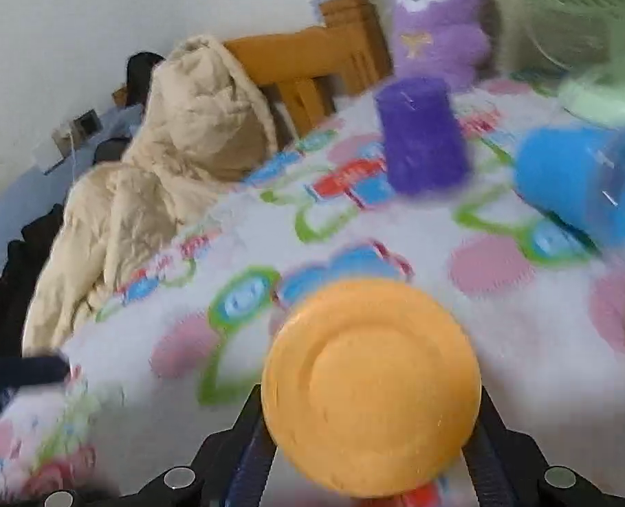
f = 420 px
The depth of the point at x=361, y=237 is 29.0 cm.
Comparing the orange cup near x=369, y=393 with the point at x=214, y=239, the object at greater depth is the point at x=214, y=239.
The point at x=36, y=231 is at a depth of 100.8 cm.
